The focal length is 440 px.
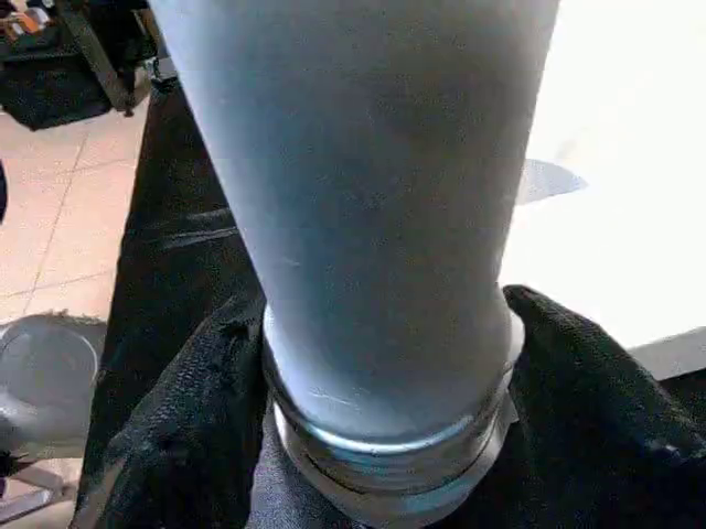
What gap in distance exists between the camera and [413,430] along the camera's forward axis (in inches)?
3.16

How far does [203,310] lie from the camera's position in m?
0.181

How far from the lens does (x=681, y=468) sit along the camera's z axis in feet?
0.184

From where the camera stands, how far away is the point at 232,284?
7.39 inches

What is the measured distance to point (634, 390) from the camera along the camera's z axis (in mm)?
66

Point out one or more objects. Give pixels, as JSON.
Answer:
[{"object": "ringed collar", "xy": [386, 472]}]
